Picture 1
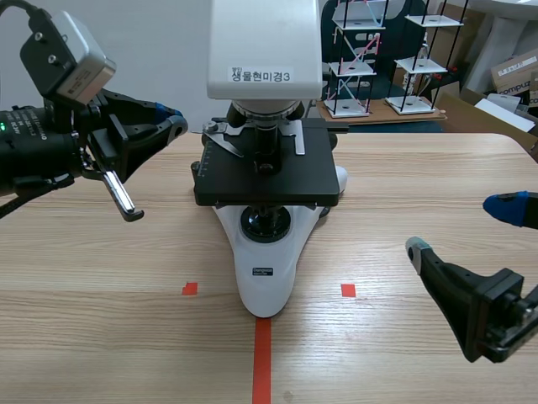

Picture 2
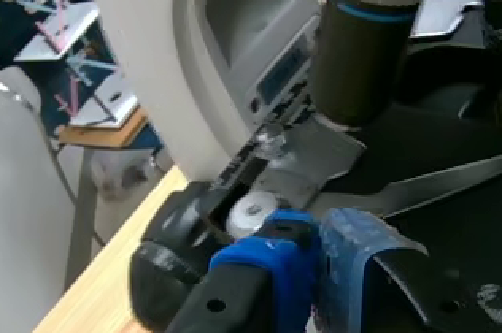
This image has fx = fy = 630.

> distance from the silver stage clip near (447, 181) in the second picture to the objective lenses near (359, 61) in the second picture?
Estimated: 3.8 centimetres.
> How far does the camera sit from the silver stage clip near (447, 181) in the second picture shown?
About 15.6 centimetres from the camera.
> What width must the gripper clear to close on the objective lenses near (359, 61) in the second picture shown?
Approximately 2.0 centimetres.
